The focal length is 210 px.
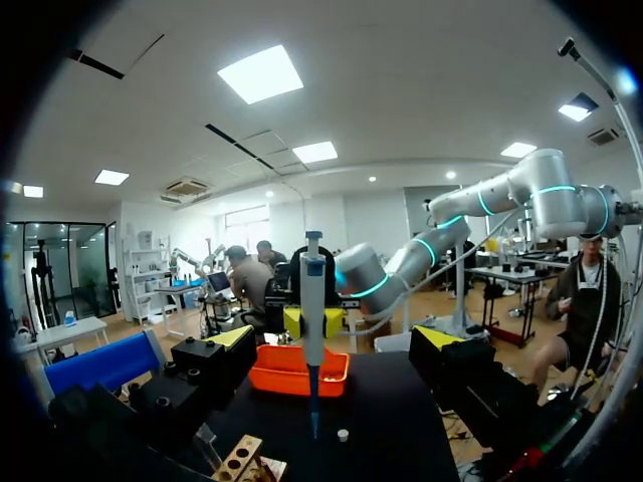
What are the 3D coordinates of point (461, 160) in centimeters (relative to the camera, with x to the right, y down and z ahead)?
(253.8, -179.2, 333.8)

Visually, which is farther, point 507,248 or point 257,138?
point 507,248

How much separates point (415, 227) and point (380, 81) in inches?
161.66

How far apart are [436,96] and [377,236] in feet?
12.439

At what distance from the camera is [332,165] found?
3.708m

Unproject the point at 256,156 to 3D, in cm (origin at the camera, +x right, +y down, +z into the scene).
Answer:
(-114.6, -145.7, 287.9)

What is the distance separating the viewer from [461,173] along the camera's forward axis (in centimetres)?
390.8

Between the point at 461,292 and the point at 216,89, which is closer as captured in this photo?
the point at 216,89

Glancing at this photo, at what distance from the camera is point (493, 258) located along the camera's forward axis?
12.705 ft

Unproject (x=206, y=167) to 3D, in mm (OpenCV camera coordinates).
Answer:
(-2016, -1359, 2807)

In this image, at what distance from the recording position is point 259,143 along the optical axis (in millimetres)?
2505

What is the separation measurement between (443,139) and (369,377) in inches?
132.88

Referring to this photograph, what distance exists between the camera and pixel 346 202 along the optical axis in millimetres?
5271

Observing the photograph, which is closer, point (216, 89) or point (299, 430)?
point (299, 430)

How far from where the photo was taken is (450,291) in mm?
3977

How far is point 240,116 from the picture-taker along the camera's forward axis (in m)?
1.815

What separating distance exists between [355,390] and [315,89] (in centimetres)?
223.9

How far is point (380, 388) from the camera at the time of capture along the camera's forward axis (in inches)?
19.17

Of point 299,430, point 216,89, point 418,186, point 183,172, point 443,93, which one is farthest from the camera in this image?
point 418,186

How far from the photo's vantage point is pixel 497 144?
96.40 inches

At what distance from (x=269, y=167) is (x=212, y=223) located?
340.8 cm

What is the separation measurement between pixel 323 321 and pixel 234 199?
16.701ft

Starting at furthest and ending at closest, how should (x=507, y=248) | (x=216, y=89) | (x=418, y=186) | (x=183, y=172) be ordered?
(x=418, y=186)
(x=507, y=248)
(x=183, y=172)
(x=216, y=89)
